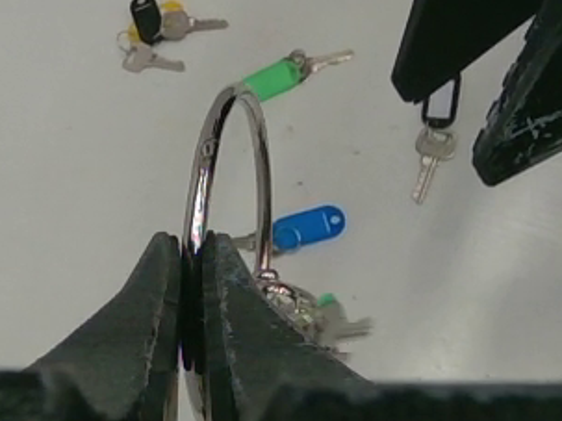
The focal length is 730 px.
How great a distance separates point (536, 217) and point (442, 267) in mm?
63

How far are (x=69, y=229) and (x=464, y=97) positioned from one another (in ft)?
0.94

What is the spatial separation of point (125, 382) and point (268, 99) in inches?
18.01

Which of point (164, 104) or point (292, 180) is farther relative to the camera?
point (164, 104)

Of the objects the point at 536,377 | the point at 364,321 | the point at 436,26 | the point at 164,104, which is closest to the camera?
the point at 436,26

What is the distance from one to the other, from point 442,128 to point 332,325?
147 millimetres

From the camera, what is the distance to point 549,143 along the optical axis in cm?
20.7

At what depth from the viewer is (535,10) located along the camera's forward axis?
0.25m

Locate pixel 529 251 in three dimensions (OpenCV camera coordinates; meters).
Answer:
(0.145, 0.023, 0.448)

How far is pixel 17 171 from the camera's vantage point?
54.0cm

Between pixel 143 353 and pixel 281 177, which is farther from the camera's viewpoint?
pixel 281 177

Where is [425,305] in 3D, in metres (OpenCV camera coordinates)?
(0.084, 0.055, 0.447)

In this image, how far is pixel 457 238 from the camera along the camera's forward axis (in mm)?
459

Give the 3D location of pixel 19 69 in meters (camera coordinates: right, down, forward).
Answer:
(-0.216, -0.116, 0.577)

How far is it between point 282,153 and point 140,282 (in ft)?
1.29

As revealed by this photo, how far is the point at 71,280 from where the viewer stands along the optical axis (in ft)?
1.63

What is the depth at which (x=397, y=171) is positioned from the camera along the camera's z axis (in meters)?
0.48

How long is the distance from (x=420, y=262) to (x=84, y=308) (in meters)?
0.22

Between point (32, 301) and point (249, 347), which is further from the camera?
point (32, 301)

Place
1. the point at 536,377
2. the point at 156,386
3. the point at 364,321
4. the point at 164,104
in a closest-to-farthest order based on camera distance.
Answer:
the point at 156,386 → the point at 536,377 → the point at 364,321 → the point at 164,104

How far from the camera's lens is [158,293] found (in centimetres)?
10.6

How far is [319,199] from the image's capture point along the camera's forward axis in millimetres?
485

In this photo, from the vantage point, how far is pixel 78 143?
539 millimetres
